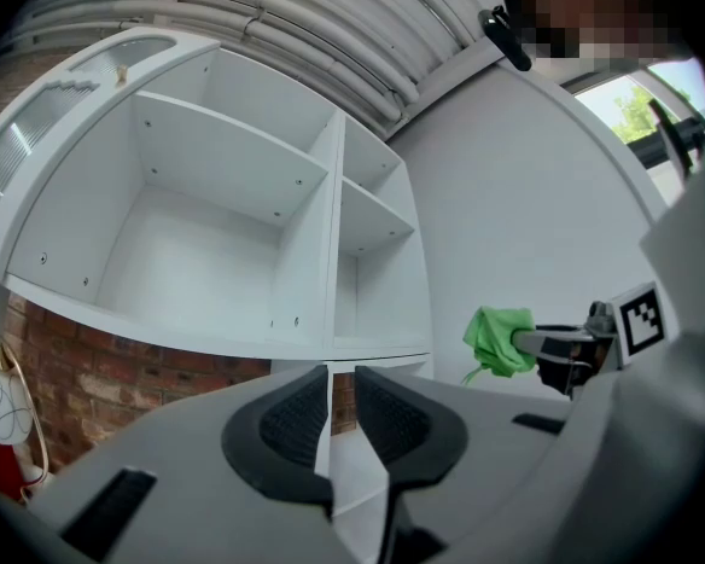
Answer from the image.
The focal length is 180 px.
> At what distance from the camera does the cloth appear? (Unit: metres)
Write n/a for anything that's not in the picture.
0.198
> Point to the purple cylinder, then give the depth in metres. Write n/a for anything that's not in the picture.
n/a
